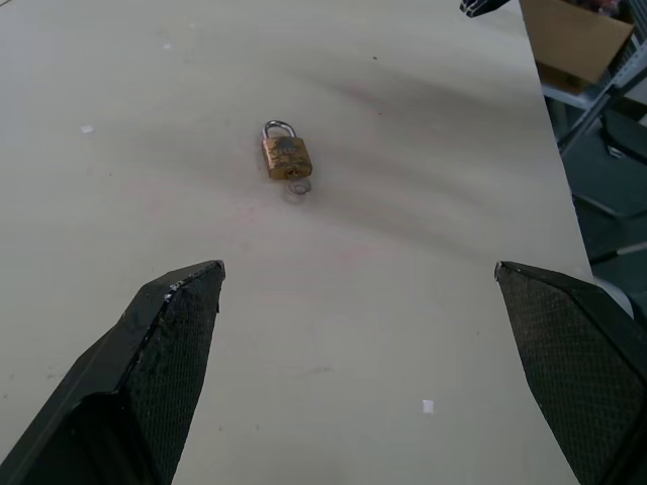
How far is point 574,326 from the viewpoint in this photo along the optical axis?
0.234ft

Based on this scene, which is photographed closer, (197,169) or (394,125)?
(197,169)

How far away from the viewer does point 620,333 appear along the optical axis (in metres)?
0.06

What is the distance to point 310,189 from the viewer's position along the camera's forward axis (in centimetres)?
20.2

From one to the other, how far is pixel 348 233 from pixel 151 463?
140 mm

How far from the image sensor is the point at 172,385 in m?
0.07

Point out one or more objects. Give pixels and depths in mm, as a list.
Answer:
- tiny golden-brass padlock (285,156): 204 mm

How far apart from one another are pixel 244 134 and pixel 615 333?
191mm

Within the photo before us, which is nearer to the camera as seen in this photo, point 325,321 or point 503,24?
point 325,321

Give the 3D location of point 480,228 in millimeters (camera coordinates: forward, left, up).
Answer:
(212, -84, 8)

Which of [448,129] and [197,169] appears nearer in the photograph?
[197,169]

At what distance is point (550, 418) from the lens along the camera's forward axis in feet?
0.26

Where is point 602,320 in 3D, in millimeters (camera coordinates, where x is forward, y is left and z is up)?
(66, -47, -13)

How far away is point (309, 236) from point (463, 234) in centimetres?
8.2

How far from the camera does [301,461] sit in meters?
0.12

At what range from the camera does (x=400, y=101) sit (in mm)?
266

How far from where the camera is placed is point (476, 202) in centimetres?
22.4
